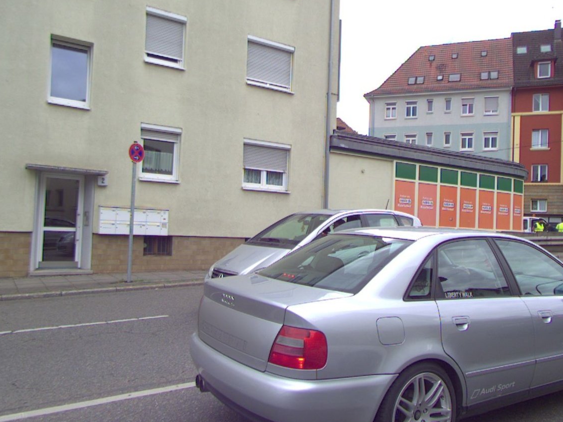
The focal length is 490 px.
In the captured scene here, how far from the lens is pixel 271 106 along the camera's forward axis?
576 inches

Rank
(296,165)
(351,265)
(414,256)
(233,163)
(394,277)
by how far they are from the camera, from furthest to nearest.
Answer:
(296,165) → (233,163) → (414,256) → (394,277) → (351,265)

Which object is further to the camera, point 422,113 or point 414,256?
point 422,113

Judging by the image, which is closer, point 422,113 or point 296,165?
point 296,165

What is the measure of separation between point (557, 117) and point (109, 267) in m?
47.2

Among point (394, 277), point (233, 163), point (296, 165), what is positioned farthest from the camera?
point (296, 165)

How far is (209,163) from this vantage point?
13.6 m

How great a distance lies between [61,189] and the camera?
16.0 metres

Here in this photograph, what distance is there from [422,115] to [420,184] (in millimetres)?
35696

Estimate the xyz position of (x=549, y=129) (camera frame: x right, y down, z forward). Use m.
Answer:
(25.63, -7.50, 47.15)

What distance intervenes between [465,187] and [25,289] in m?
16.0

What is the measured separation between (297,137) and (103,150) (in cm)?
581

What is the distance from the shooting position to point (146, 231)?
506 inches

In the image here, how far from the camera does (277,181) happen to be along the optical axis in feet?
49.3

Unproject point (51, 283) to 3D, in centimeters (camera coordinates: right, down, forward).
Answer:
(-457, 140, 984)

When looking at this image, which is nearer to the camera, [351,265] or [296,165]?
[351,265]

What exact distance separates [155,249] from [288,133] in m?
5.16

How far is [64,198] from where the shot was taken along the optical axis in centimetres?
1601

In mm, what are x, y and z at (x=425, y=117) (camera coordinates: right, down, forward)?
(15006, -9316, 51236)

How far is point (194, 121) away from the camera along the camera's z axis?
1332cm

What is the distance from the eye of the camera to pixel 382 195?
17138 mm

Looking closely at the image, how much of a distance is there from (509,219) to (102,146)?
55.5ft

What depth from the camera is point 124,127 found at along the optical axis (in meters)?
12.3
